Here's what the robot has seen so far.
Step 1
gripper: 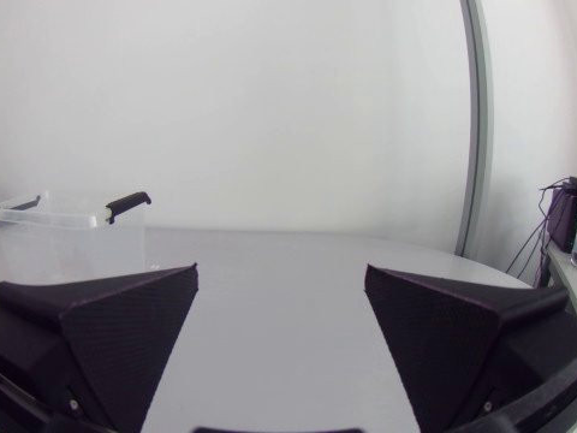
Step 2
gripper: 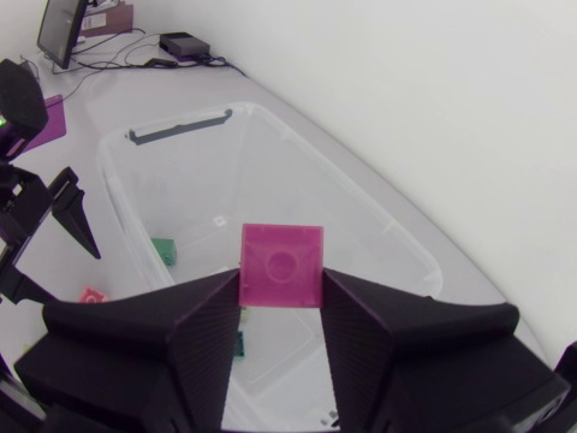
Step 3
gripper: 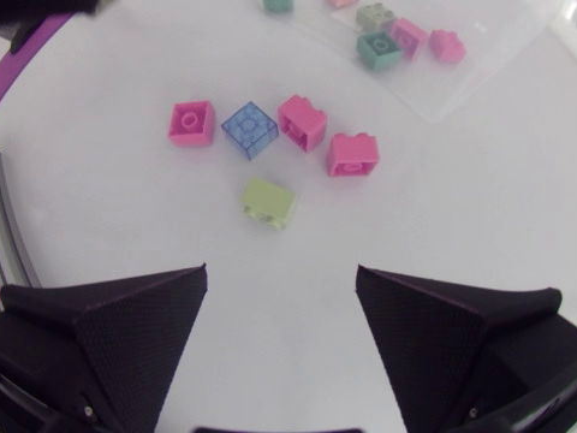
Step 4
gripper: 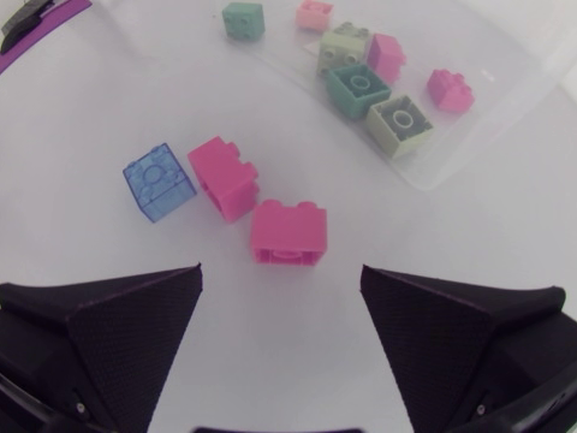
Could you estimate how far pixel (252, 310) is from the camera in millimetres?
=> 128 mm
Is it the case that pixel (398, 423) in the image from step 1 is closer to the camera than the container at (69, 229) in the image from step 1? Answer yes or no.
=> yes
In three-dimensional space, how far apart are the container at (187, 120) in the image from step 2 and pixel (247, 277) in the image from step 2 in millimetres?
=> 229 mm
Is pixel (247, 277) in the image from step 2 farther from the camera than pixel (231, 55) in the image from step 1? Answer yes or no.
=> no
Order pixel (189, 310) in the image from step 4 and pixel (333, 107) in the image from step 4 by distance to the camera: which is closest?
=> pixel (189, 310) in the image from step 4
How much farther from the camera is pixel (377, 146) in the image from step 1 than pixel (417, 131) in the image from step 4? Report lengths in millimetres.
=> 627 mm
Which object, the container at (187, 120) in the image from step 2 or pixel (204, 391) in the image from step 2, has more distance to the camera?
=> the container at (187, 120) in the image from step 2
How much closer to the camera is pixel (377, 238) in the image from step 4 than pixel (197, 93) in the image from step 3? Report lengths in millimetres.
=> 78 mm
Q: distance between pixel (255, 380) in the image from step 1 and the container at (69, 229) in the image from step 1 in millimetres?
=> 275 mm
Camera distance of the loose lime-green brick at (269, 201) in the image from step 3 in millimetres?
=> 171 mm
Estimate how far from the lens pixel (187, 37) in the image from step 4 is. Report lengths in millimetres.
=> 215 mm
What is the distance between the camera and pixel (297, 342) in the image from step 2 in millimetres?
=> 309 mm
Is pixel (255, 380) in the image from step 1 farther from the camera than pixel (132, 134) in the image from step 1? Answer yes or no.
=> no
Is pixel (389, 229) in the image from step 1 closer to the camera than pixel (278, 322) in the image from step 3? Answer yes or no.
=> no
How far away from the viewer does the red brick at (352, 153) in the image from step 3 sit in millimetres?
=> 175 mm
